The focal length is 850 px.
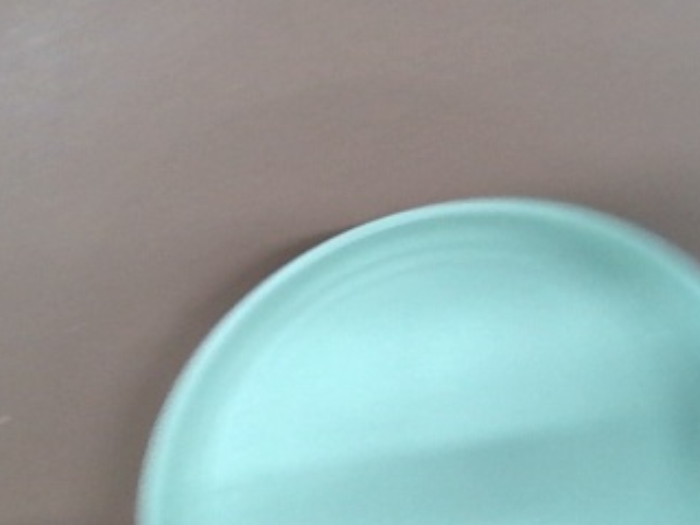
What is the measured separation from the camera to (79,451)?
0.857ft

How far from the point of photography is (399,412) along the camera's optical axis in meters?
0.263

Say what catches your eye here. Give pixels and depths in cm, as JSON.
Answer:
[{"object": "green plate", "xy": [543, 442], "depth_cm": 26.8}]

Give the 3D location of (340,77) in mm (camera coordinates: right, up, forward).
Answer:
(-3, 53, 252)

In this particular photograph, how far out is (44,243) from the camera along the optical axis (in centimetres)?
25.2

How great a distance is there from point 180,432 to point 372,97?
0.367ft

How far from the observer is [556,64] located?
0.841 ft

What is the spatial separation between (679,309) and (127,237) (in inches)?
6.55

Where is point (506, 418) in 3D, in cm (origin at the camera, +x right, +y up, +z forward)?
(5.0, -5.0, 26.6)

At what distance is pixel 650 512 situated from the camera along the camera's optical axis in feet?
0.894

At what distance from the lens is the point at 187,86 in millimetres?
249

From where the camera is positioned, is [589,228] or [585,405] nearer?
[589,228]

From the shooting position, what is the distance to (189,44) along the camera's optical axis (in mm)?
248

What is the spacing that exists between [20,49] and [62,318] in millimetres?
77

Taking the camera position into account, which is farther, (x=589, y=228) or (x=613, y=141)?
(x=613, y=141)

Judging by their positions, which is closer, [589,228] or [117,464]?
[589,228]

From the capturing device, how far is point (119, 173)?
25.1cm

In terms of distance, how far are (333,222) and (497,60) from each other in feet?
0.223
